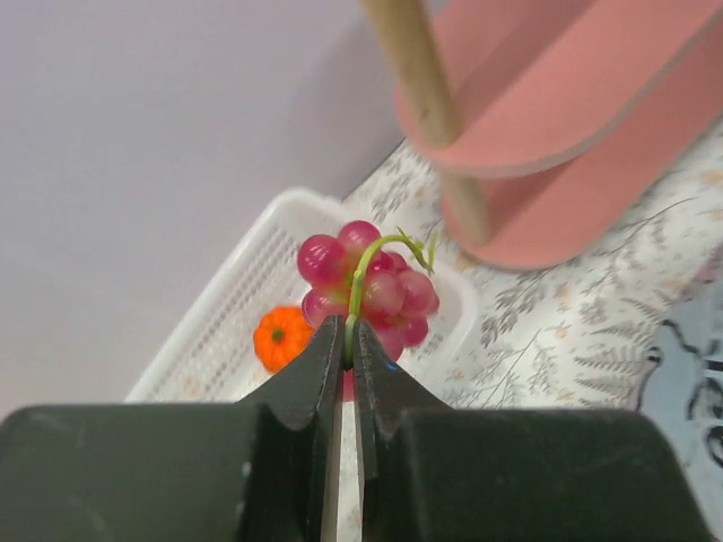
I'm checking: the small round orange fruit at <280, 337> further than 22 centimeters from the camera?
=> Yes
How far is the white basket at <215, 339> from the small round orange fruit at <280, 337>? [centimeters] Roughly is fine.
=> 9 centimeters
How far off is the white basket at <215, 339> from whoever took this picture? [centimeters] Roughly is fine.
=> 51 centimeters
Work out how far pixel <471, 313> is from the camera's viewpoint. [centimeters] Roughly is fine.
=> 36 centimeters
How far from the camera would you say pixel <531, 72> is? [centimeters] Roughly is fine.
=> 31 centimeters
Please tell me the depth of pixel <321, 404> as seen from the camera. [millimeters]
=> 79 millimeters
